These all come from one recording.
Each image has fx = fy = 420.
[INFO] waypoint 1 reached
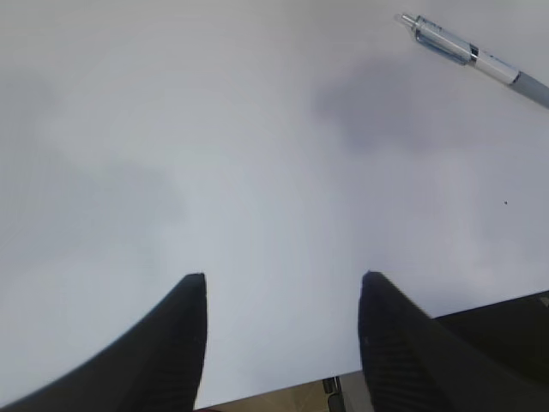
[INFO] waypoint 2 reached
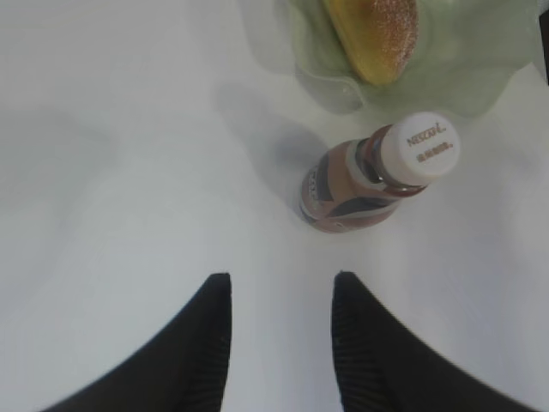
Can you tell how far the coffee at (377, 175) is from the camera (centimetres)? 21.3
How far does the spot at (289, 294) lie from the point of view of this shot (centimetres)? 33.4
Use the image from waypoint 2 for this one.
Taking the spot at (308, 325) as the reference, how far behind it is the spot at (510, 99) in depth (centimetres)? 6.5
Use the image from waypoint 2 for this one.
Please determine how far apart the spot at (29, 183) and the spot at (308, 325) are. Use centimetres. 23.8
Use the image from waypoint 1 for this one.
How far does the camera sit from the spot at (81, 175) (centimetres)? 32.9
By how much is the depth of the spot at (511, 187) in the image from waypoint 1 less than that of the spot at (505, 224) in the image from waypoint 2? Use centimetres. 5.8
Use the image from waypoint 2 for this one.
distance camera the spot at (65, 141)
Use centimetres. 32.9
